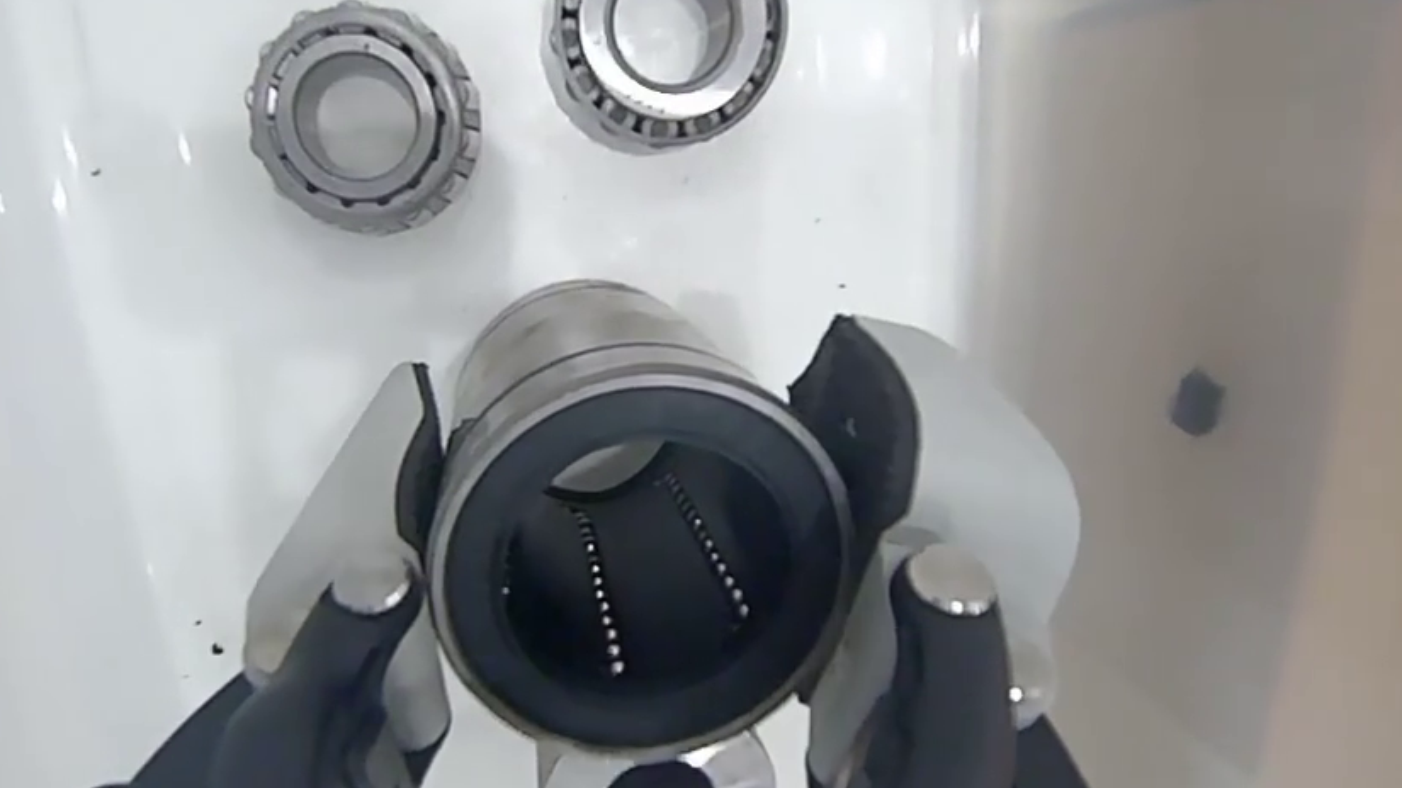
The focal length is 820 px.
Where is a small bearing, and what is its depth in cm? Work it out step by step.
Pixel: (381, 158)
Opposite edges: (298, 203), (429, 29)
Size in pixels = √((429 - 298)² + (203 - 29)²) = 218 px
Real size ≈ 3.5 cm
Depth = focal length × real size / size in pixels = 820 × 3.5 / 218 = 13.2 cm
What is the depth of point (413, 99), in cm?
13.2
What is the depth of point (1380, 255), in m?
0.09
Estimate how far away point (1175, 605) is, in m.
0.12
